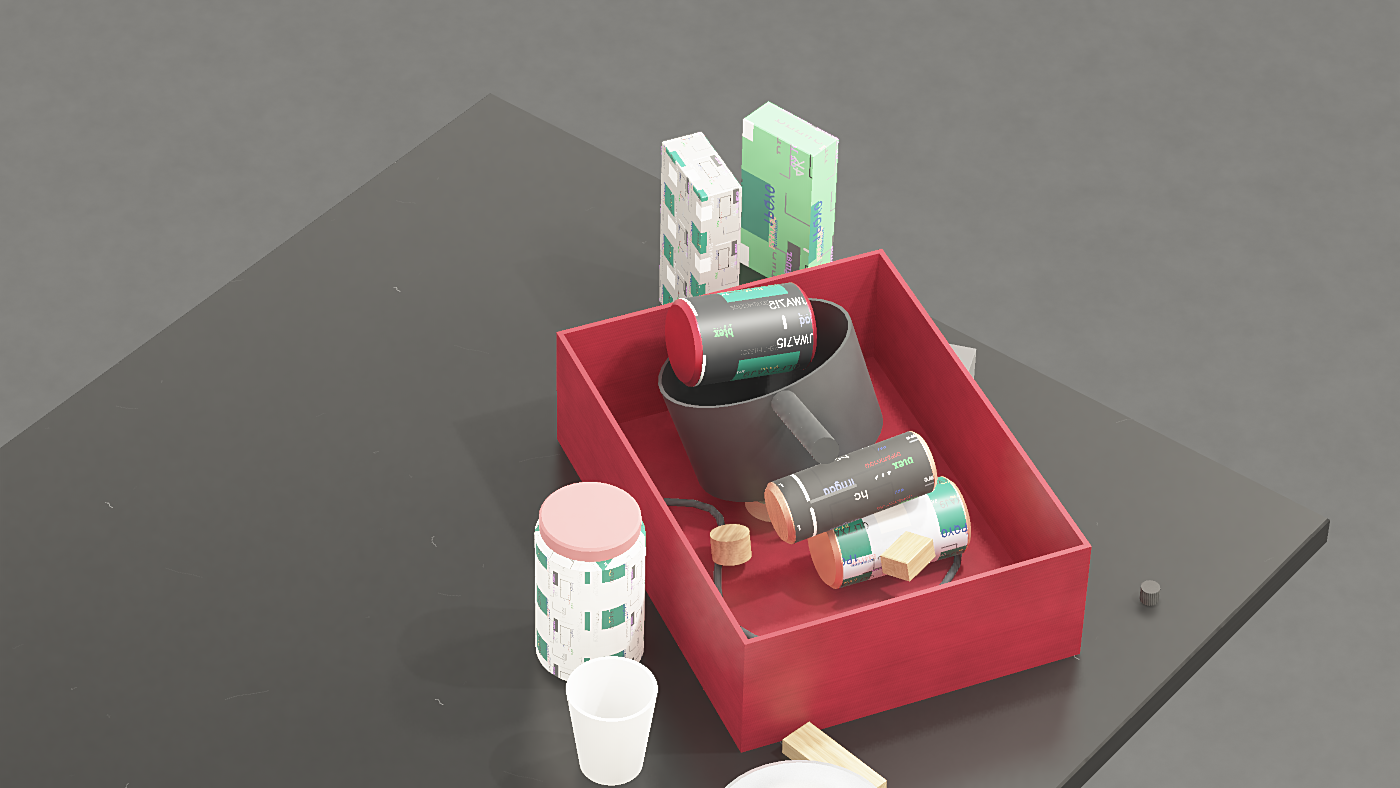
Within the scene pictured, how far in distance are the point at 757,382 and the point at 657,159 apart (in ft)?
5.866

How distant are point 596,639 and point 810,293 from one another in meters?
0.426

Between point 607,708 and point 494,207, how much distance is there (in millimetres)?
680

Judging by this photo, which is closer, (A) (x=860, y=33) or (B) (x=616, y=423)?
(B) (x=616, y=423)

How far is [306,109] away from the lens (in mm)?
5511

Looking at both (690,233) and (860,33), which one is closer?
(690,233)

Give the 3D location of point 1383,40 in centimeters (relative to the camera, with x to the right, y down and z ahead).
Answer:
(90.0, -46.6, 566.6)

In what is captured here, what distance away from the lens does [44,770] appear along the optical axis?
3379 mm

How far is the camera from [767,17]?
223.56 inches

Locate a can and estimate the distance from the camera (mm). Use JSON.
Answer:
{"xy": [879, 530], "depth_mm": 3508}

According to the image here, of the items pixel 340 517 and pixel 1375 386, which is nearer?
pixel 340 517

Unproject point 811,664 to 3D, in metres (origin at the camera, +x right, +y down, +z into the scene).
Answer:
(0.087, 0.212, 3.374)

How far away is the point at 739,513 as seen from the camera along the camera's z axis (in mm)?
3612

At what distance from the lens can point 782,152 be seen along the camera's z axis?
12.287 ft

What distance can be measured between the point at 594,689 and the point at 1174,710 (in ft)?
4.872

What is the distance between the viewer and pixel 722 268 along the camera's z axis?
371.0 centimetres

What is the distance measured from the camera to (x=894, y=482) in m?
3.477

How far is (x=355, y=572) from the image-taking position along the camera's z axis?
11.660 feet
